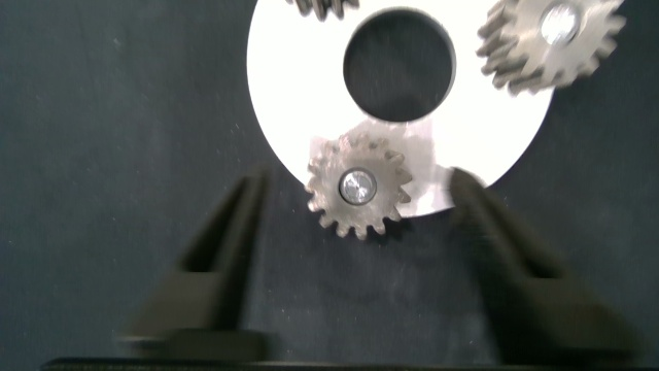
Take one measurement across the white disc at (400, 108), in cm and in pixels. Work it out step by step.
Physical size: about 13.1 cm
Opposite edges: (254, 108), (547, 108)
Size in the image = 547 - 254 = 293 px
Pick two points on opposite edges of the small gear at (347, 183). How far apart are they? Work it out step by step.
Physical size: about 3.5 cm
Opposite edges: (311, 179), (406, 192)
Size in the image = sqrt((406 - 311)^2 + (192 - 179)^2) = 96 px
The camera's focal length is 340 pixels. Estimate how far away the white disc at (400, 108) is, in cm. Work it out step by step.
Distance = focal length * physical size / size in the image = 340 * 13.1 / 293 = 15.2 cm
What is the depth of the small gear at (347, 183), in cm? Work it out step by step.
Distance = focal length * physical size / size in the image = 340 * 3.5 / 96 = 12.4 cm
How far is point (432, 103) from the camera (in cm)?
15.5
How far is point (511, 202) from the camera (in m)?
0.163
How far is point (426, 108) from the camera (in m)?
0.156
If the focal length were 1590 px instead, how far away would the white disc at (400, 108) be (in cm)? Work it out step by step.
Distance = focal length * physical size / size in the image = 1590 * 13.1 / 293 = 71.1 cm
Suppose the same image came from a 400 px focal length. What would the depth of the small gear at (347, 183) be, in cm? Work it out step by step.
Distance = focal length * physical size / size in the image = 400 * 3.5 / 96 = 14.6 cm
